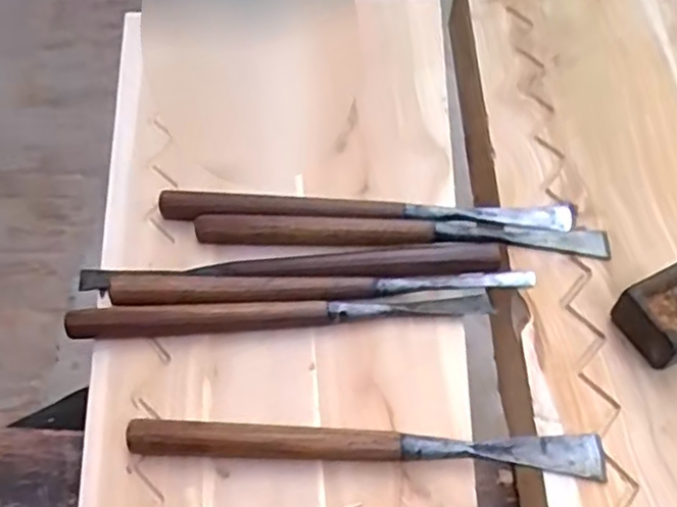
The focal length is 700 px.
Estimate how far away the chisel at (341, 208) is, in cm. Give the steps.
Edges: (160, 205), (574, 218)
True span ≈ 26.6 cm
Apparent span = √((574 - 160)² + (218 - 205)²) = 414 px
Depth = focal length × true span / apparent span = 700 × 26.6 / 414 = 45.0 cm
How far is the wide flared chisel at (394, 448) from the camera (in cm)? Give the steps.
Edges: (126, 439), (604, 460)
True span ≈ 25.5 cm
Apparent span = √((604 - 126)² + (460 - 439)²) = 478 px
Depth = focal length × true span / apparent span = 700 × 25.5 / 478 = 37.3 cm
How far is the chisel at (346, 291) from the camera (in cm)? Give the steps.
Edges: (107, 291), (528, 288)
True span ≈ 25.5 cm
Apparent span = √((528 - 107)² + (291 - 288)²) = 421 px
Depth = focal length × true span / apparent span = 700 × 25.5 / 421 = 42.4 cm
